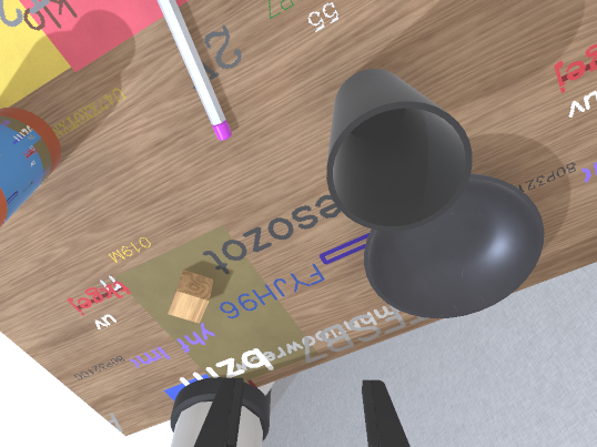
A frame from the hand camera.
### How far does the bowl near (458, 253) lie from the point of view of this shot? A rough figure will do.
35cm

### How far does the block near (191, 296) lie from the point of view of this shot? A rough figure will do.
35cm

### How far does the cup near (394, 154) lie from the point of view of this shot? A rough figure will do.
28cm

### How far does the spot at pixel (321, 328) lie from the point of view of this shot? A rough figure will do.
40cm

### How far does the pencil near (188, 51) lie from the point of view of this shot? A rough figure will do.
27cm

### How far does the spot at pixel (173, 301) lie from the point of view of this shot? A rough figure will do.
35cm

